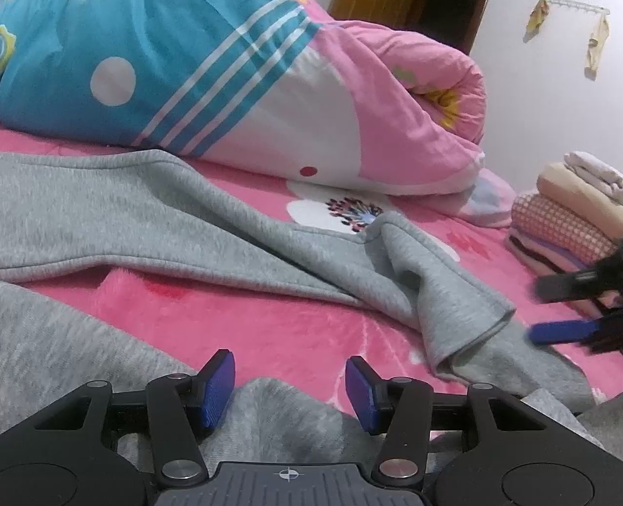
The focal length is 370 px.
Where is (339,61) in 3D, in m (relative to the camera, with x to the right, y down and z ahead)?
(0.035, -0.222, 0.383)

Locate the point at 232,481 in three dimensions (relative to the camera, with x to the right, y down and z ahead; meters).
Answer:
(-0.014, 0.042, 0.057)

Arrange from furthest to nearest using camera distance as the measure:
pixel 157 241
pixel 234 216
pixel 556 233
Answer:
pixel 556 233
pixel 234 216
pixel 157 241

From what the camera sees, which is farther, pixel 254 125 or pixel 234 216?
pixel 254 125

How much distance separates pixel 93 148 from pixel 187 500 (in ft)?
1.427

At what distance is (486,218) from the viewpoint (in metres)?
0.727

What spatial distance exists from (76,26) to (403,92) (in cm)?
41.9

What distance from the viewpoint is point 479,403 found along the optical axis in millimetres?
84

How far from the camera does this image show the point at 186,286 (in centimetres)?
20.9

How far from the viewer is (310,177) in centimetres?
46.8

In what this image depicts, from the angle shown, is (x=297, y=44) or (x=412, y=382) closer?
(x=412, y=382)

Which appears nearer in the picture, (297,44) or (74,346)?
(74,346)

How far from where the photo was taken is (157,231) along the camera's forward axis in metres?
0.232

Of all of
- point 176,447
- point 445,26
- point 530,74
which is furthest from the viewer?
point 445,26

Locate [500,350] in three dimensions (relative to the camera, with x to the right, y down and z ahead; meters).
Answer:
(0.130, 0.065, 0.220)

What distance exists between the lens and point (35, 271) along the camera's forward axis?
0.158 meters

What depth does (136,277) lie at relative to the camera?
190 mm

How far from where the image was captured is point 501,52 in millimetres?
1663

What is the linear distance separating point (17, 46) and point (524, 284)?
31.75 inches

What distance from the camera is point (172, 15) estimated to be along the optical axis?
12.87 inches

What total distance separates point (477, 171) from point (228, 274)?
1.936 ft

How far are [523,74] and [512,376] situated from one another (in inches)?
77.76

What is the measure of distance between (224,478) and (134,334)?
0.412ft
